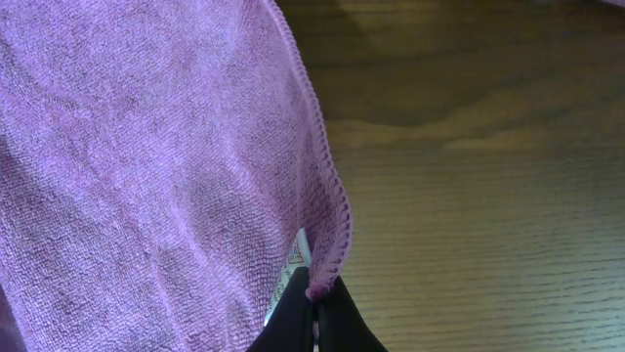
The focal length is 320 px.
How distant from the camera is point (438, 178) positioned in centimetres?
18.8

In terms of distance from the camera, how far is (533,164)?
18.9cm

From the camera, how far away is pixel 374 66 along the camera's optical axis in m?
0.181

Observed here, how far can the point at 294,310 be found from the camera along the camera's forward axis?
0.218ft

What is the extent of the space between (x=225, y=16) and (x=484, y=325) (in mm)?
236

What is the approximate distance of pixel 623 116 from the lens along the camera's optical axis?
18.8cm

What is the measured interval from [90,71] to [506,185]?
0.244 metres

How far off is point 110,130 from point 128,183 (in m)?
0.030

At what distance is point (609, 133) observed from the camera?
7.43 inches

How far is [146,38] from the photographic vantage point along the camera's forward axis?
166 mm

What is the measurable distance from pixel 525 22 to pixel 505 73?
3.1 centimetres

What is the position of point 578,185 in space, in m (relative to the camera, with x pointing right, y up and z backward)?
(0.163, -0.006, -0.191)

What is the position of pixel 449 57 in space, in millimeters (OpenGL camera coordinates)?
(81, 68, -182)

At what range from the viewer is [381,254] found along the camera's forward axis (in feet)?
0.623

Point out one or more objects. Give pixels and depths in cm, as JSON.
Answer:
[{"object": "cloth", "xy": [146, 147], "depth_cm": 17.1}]
